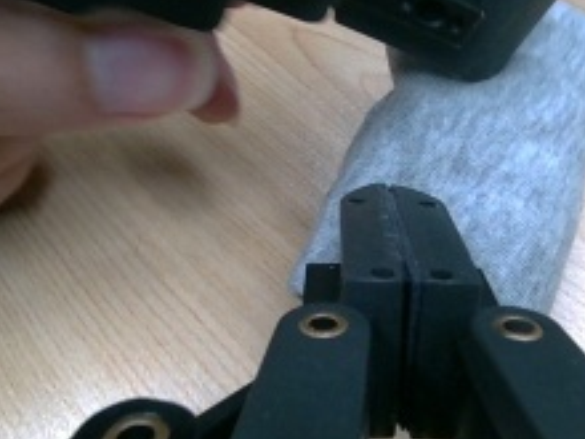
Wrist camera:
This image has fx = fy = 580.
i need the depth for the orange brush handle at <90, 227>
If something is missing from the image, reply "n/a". n/a
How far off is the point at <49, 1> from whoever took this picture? about 7.5 cm
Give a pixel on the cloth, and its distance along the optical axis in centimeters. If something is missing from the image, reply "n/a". <495, 176>, 9.6 cm
